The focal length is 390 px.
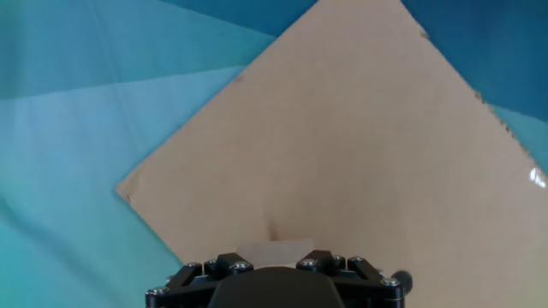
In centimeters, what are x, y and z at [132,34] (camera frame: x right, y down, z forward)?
(-12.5, -10.8, 33.5)

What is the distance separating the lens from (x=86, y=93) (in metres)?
0.339

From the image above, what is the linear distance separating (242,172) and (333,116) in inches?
3.63

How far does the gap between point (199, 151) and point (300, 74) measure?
11.0cm

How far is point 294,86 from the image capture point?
332 millimetres

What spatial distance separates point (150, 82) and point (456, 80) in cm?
26.4

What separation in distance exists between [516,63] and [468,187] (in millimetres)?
114

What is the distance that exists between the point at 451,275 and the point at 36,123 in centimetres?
38.8

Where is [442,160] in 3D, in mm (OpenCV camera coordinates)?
(142, 1, 334)

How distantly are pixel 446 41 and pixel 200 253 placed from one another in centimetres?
28.1

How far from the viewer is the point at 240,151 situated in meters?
0.336

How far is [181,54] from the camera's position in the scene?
0.336 m

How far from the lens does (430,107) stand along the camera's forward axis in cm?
33.2

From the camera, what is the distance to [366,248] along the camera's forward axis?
339mm

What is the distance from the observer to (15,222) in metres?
0.347

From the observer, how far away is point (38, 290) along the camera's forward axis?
0.350 meters

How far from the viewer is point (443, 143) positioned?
33.4cm

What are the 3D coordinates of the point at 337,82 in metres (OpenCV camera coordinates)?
(0.052, -0.066, 0.331)
